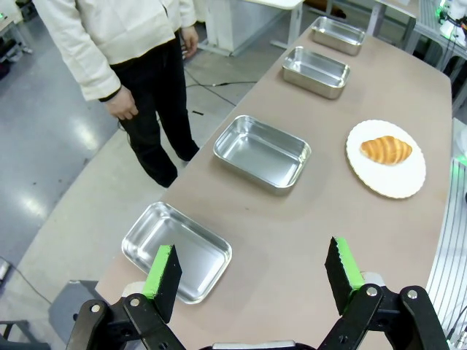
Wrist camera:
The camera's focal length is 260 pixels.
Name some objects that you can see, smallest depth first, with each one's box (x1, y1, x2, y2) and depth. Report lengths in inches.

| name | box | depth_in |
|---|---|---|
| silver metal tray | [122, 202, 232, 304] | 19.1 |
| white plate | [346, 120, 426, 198] | 21.2 |
| croissant | [360, 136, 412, 165] | 21.5 |
| silver metal tray | [214, 115, 312, 195] | 23.1 |
| silver metal tray | [283, 47, 350, 99] | 28.5 |
| silver metal tray | [312, 17, 366, 55] | 32.3 |

